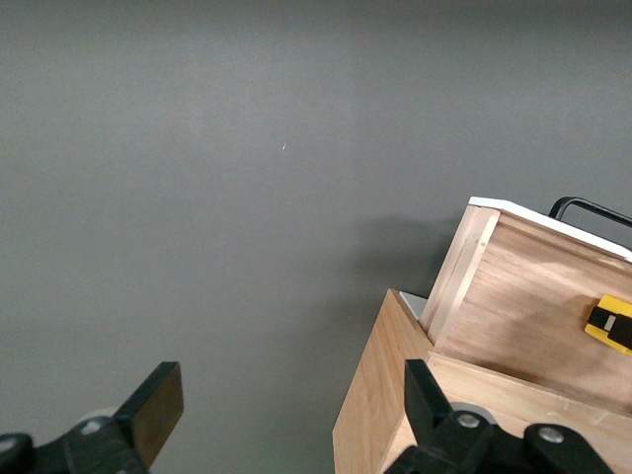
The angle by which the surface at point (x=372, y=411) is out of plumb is 1 deg.
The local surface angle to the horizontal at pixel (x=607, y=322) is 88 deg.
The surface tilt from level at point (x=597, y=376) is 3 deg.
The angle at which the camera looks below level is 79 deg.
